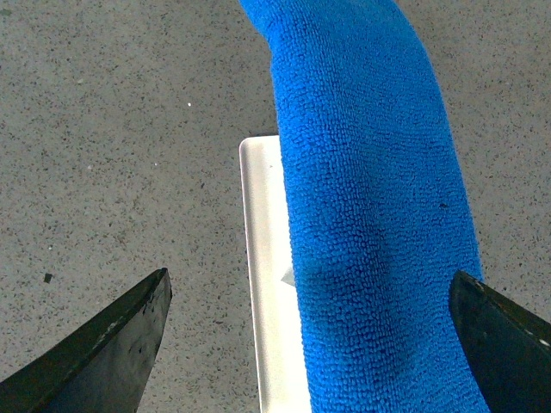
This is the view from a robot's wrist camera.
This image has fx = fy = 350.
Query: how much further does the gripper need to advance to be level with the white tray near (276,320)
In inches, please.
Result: About 4.4 in.
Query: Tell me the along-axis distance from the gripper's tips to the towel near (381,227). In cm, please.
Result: About 3.2 cm.
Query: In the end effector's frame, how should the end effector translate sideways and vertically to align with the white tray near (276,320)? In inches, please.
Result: 0.3 in left, 5.4 in down.
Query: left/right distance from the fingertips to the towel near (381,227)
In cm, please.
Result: 3.1 cm right.
